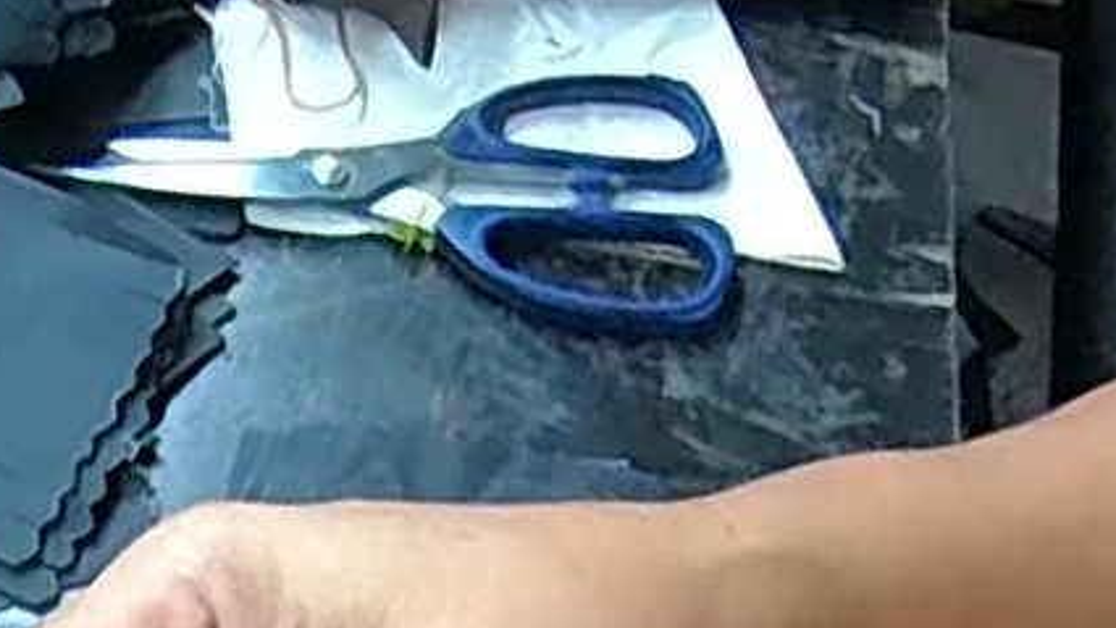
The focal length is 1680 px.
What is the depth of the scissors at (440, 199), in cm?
47.4
